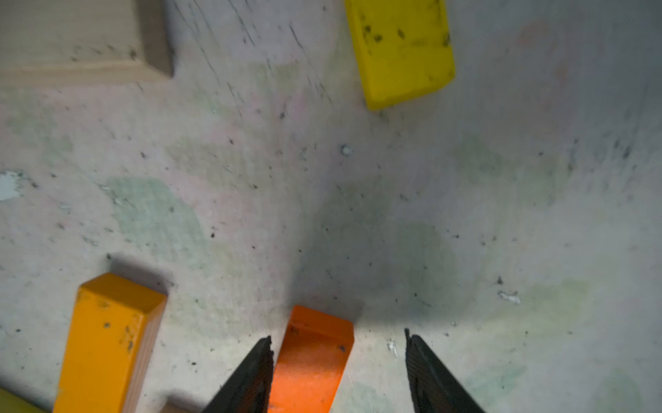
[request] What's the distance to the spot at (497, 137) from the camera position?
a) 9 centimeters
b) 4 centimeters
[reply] a
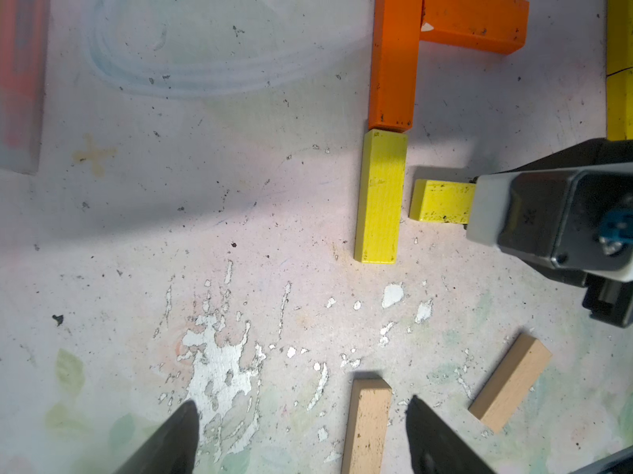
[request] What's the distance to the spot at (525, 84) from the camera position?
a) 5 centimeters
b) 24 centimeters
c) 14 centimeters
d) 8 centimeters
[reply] b
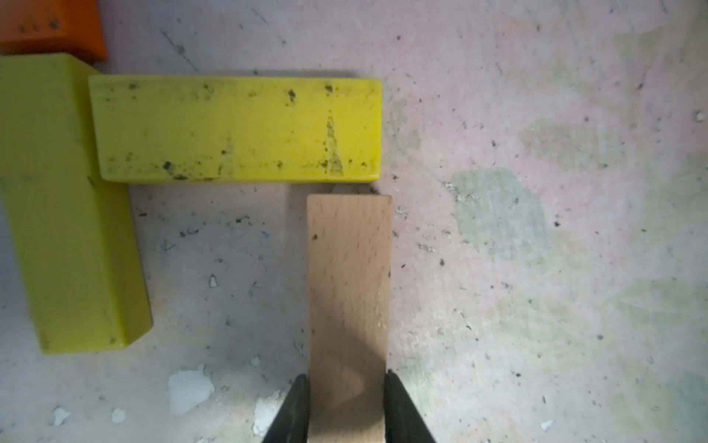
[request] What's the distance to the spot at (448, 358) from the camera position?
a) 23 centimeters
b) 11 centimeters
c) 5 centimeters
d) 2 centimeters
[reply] b
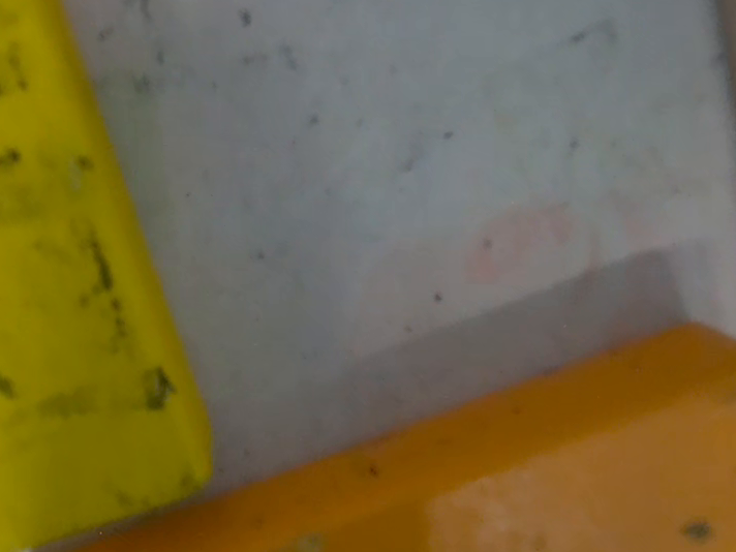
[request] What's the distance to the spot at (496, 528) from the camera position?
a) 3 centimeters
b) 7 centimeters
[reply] b
